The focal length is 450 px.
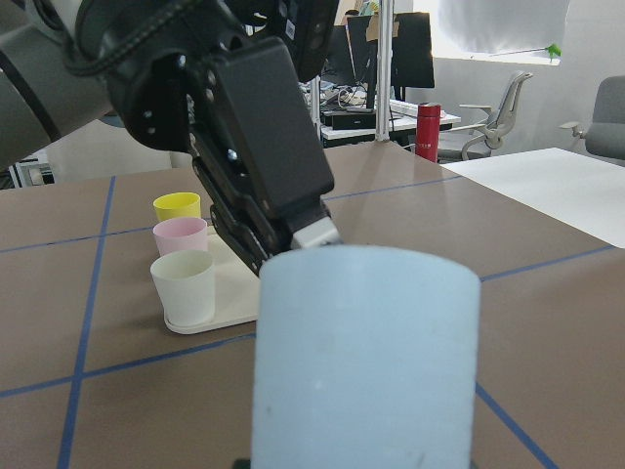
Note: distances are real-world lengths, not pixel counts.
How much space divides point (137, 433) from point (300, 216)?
333 millimetres

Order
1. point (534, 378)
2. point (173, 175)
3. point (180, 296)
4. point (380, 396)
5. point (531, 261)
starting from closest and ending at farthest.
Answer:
point (380, 396)
point (534, 378)
point (180, 296)
point (531, 261)
point (173, 175)

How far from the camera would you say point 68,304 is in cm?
64.0

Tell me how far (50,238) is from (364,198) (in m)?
0.619

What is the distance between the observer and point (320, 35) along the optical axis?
26.7cm

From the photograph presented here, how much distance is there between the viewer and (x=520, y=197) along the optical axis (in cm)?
121.3

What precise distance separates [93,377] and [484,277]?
52.6 centimetres

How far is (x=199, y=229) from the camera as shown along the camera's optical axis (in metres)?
0.674

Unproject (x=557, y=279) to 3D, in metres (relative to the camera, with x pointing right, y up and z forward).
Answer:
(0.348, -0.067, 0.644)

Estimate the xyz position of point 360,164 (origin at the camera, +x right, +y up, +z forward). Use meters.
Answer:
(0.124, 0.180, 1.188)

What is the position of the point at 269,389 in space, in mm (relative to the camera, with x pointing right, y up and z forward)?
(-12, -41, 119)

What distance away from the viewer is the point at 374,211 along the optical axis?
902mm

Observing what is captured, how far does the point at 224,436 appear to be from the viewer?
42.2 cm

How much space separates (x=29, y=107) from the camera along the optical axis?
25.6 cm

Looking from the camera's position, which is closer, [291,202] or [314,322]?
[314,322]

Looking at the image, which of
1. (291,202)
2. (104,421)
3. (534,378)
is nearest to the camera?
(291,202)

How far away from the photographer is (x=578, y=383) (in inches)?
18.25

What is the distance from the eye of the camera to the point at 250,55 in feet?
0.624

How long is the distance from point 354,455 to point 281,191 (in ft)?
0.410

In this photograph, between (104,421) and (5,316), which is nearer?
(104,421)

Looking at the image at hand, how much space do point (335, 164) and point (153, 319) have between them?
722 mm

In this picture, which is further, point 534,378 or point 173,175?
point 173,175
